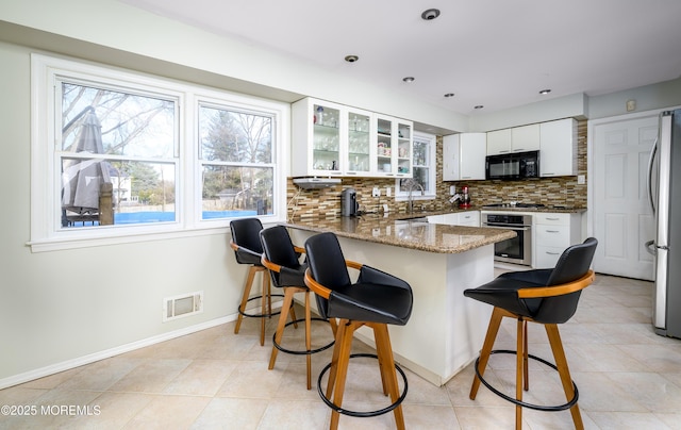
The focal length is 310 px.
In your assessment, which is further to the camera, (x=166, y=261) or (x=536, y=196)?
(x=536, y=196)

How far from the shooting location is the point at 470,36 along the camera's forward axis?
2477 mm

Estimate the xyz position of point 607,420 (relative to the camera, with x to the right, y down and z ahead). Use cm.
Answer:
(135, 104, 156)

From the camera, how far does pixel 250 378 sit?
197 cm

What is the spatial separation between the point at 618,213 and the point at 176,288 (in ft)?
17.2

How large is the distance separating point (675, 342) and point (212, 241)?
3.79m

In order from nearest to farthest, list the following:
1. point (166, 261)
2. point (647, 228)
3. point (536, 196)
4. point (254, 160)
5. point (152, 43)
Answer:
point (152, 43) → point (166, 261) → point (254, 160) → point (647, 228) → point (536, 196)

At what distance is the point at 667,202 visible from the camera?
233 centimetres

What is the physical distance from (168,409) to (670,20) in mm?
4300

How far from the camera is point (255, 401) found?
175cm

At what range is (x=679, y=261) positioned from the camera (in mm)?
2301

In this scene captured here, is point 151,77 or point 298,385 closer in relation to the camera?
point 298,385

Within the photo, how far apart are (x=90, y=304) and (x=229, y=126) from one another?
5.93 ft

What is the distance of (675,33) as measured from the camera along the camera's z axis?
250cm

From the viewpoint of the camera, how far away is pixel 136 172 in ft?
8.03

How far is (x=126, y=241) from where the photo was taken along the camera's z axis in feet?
7.64

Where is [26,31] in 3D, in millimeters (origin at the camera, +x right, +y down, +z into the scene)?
(-1844, -1077, 1803)

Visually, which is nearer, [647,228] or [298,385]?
[298,385]

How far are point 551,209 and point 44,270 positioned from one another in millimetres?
5301

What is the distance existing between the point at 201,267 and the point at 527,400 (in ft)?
8.33

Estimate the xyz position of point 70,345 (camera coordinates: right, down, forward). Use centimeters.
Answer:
(-186, 90, 212)

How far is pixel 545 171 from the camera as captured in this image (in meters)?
4.32

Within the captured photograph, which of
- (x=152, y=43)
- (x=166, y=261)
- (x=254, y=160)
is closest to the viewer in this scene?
(x=152, y=43)
